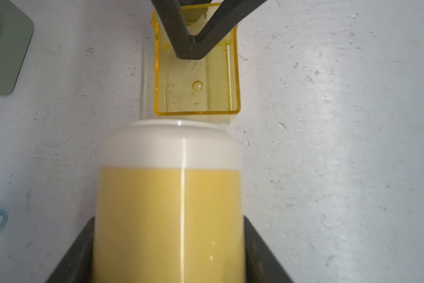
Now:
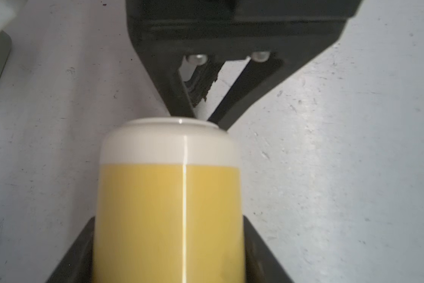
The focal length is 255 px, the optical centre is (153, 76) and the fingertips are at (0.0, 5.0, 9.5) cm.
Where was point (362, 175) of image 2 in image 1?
[383, 142]
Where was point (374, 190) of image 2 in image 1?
[395, 157]
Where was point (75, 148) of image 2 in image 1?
[96, 123]
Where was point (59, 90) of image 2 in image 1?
[79, 69]
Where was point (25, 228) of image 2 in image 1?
[52, 197]
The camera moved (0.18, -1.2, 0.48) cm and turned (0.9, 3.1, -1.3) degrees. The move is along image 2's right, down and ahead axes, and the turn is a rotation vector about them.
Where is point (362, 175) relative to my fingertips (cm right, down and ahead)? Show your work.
In image 1: (383, 142)
Lens distortion: small, but non-square pixels can throw off triangulation
Estimated depth ≈ 13.8 cm
Right of the camera ≈ 11.3 cm
Down from the camera ≈ 4.9 cm
Offset = (right, down, depth) - fingertips = (11.3, 4.9, 13.8) - (0.0, 5.0, 9.5) = (11.3, -0.1, 4.3) cm
Is that point where the fingertips would close? no
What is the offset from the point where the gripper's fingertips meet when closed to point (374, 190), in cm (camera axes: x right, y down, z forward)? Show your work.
In image 1: (395, 157)
Lens distortion: small
Without the rotation = (395, 157) rotated by (-0.9, -3.1, 1.3) degrees = (369, 163)
Shift in y = 163 - 190 = -27 px
Pixels from centre = 163 - 76 = 87 px
Depth = (focal length × move down - pixels from centre × move ahead) / shift = (255 × (-1.2) - 87 × 0.48) / (-27) = (-306 - 41.76) / (-27) = -347.76 / (-27) = 12.9 cm
Right of the camera ≈ 11.1 cm
Down from the camera ≈ 5.4 cm
Offset = (right, down, depth) - fingertips = (11.1, 5.4, 12.9) - (0.0, 5.0, 9.5) = (11.1, 0.4, 3.4) cm
Is that point where the fingertips would close? no
